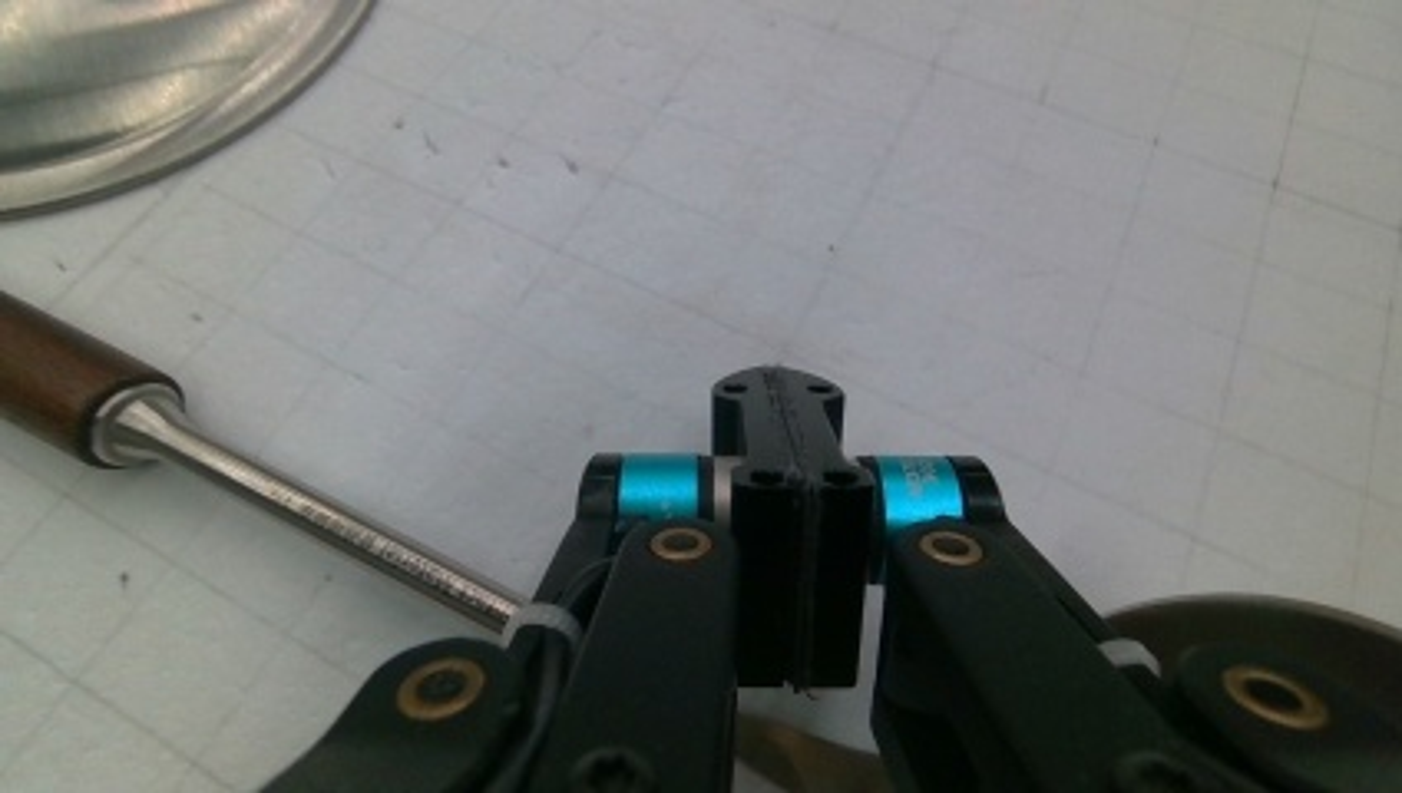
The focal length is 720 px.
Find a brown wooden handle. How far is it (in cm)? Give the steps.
Location: (64, 371)
Edges: (41, 437), (91, 337)
Apparent size = sqrt((91 - 41)**2 + (437 - 337)**2) = 112 px
Actual size ~ 1.7 cm
Distance from the camera = focal length * actual size / apparent size = 720 * 1.7 / 112 = 10.9 cm
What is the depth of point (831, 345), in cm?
12.8
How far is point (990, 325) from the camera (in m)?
0.130
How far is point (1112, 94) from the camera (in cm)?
15.3
